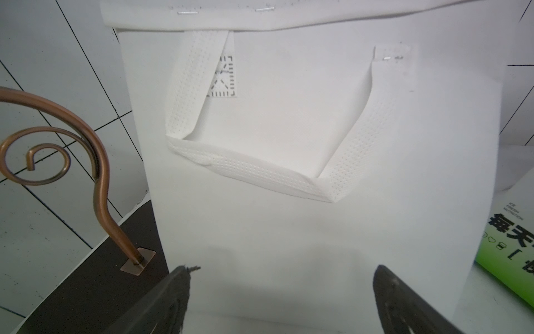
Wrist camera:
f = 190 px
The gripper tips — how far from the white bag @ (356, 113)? about 3.6 inches
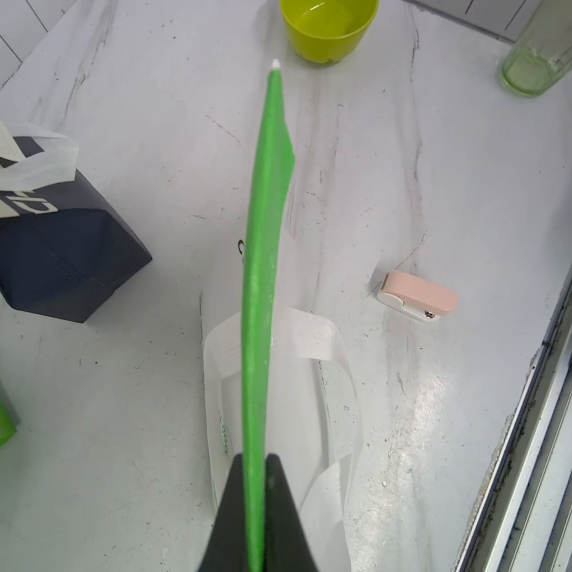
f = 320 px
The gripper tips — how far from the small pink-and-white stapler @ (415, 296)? about 10.4 inches
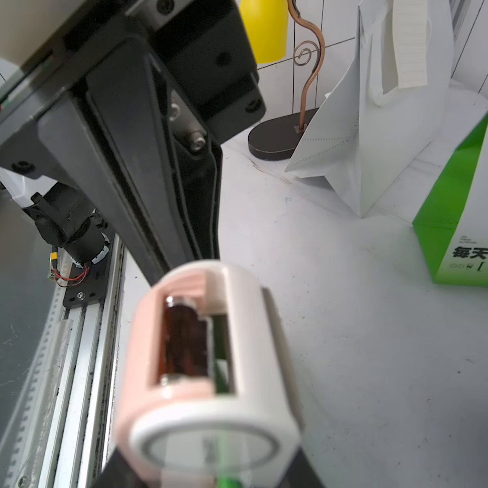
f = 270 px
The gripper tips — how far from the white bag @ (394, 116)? about 16.4 inches
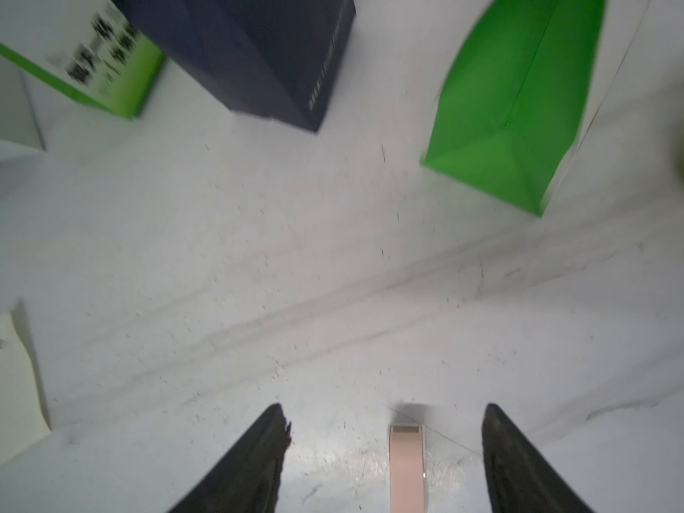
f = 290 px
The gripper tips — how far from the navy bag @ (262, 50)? about 8.4 inches
